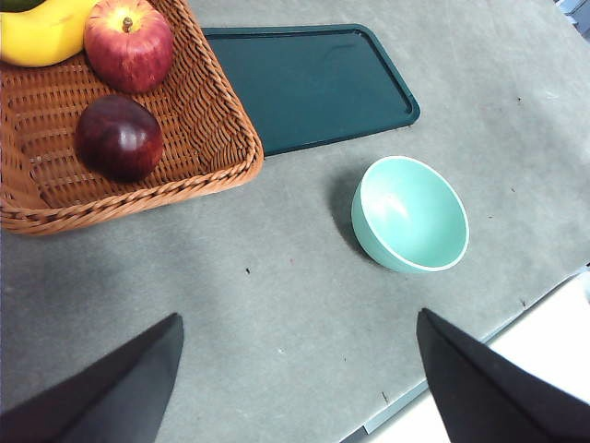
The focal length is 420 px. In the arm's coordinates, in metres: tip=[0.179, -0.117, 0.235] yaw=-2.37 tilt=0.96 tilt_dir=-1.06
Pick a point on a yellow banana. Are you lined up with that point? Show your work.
Yellow banana: pixel (41, 31)
Where the gripper would land, going straight down: (198, 418)
Error right in the image ≈ -0.161 m
Error up in the image ≈ 0.253 m
Image right, in the arm's axes = (cos(yaw), sin(yaw)) = (cos(-2.37), sin(-2.37)) = (-0.717, -0.697)
Image up, in the arm's axes = (-sin(yaw), cos(yaw)) = (0.697, -0.717)
Move = error right × image right + error up × image up = -0.161 × (-0.717, -0.697) + 0.253 × (0.697, -0.717) = (0.292, -0.069) m
New position = tip + move = (0.179, -0.117) + (0.292, -0.069) = (0.471, -0.186) m
Distance to move = √(0.292² + (-0.069)²) = 0.300 m
Lined up (within 0.02 m)? 0.300 ≥ 0.02, so no
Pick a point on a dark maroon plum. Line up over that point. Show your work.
Dark maroon plum: pixel (118, 137)
Where the gripper would land, going straight down: (198, 418)
Error right in the image ≈ -0.088 m
Error up in the image ≈ 0.168 m
Image right, in the arm's axes = (cos(yaw), sin(yaw)) = (cos(-2.37), sin(-2.37)) = (-0.717, -0.697)
Image up, in the arm's axes = (-sin(yaw), cos(yaw)) = (0.697, -0.717)
Move = error right × image right + error up × image up = -0.088 × (-0.717, -0.697) + 0.168 × (0.697, -0.717) = (0.180, -0.059) m
New position = tip + move = (0.179, -0.117) + (0.180, -0.059) = (0.359, -0.176) m
Distance to move = √(0.180² + (-0.059)²) = 0.189 m
Lined up before moving (within 0.02 m)? 0.189 ≥ 0.02, so no
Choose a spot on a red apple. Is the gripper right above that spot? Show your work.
Red apple: pixel (127, 43)
Where the gripper would land, going straight down: (198, 418)
Error right in the image ≈ -0.098 m
Error up in the image ≈ 0.250 m
Image right, in the arm's axes = (cos(yaw), sin(yaw)) = (cos(-2.37), sin(-2.37)) = (-0.717, -0.697)
Image up, in the arm's axes = (-sin(yaw), cos(yaw)) = (0.697, -0.717)
Move = error right × image right + error up × image up = -0.098 × (-0.717, -0.697) + 0.250 × (0.697, -0.717) = (0.245, -0.111) m
New position = tip + move = (0.179, -0.117) + (0.245, -0.111) = (0.424, -0.228) m
Distance to move = √(0.245² + (-0.111)²) = 0.269 m
Lined up (within 0.02 m)? 0.269 ≥ 0.02, so no
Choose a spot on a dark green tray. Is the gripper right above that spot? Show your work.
Dark green tray: pixel (309, 85)
Where the gripper would land, going straight down: (198, 418)
Error right in the image ≈ 0.081 m
Error up in the image ≈ 0.353 m
Image right, in the arm's axes = (cos(yaw), sin(yaw)) = (cos(-2.37), sin(-2.37)) = (-0.717, -0.697)
Image up, in the arm's axes = (-sin(yaw), cos(yaw)) = (0.697, -0.717)
Move = error right × image right + error up × image up = 0.081 × (-0.717, -0.697) + 0.353 × (0.697, -0.717) = (0.188, -0.310) m
New position = tip + move = (0.179, -0.117) + (0.188, -0.310) = (0.367, -0.427) m
Distance to move = √(0.188² + (-0.310)²) = 0.363 m
Lined up (within 0.02 m)? 0.363 ≥ 0.02, so no
